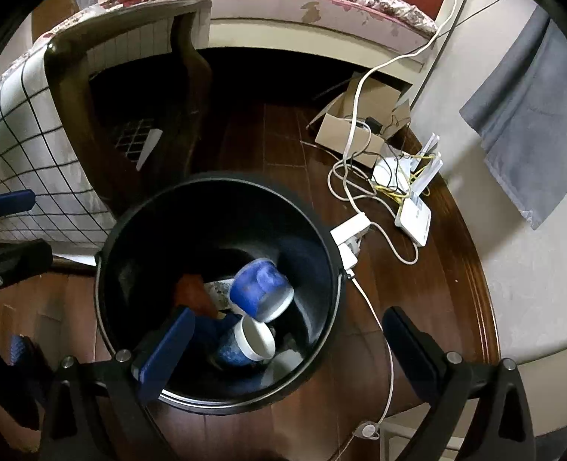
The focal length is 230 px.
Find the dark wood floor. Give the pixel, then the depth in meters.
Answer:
(281, 133), 0.707 meters

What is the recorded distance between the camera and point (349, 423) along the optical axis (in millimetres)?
310

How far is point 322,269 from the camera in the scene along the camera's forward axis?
0.230 meters

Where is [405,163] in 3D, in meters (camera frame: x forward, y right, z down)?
(0.681, 0.411, -0.231)

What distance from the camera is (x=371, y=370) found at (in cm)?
37.1

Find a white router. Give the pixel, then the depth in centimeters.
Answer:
(414, 217), 54.2 centimeters

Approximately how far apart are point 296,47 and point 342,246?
1.975ft

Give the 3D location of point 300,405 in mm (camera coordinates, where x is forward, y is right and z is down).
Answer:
(324, 30, 313)

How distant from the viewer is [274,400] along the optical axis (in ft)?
0.463

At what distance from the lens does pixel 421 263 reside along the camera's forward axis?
1.704 feet

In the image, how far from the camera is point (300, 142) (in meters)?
0.696

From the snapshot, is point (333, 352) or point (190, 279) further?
point (333, 352)

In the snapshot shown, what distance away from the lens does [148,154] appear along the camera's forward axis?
0.470 meters

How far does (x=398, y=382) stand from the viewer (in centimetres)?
35.8

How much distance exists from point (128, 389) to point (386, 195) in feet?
2.217

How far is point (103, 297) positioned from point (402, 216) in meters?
0.602

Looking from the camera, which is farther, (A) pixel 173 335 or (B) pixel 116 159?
(B) pixel 116 159

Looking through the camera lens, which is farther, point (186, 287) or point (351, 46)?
point (351, 46)

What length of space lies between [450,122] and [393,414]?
2.739 ft
